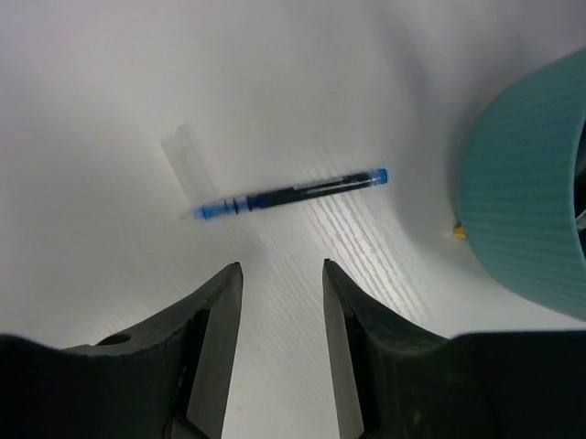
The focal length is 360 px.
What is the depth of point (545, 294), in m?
0.18
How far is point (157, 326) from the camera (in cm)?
8.2
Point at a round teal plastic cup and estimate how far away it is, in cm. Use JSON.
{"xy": [517, 215], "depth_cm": 16.5}
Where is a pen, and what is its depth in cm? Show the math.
Pixel: (263, 200)
Edges: (186, 215), (388, 175)
Size in pixels = √((388 - 186)² + (215 - 175)²) = 206 px
Real size ≈ 12.0 cm
Distance = focal length · real size / size in pixels = 360 · 12.0 / 206 = 21.0 cm
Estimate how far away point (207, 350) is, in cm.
8.7
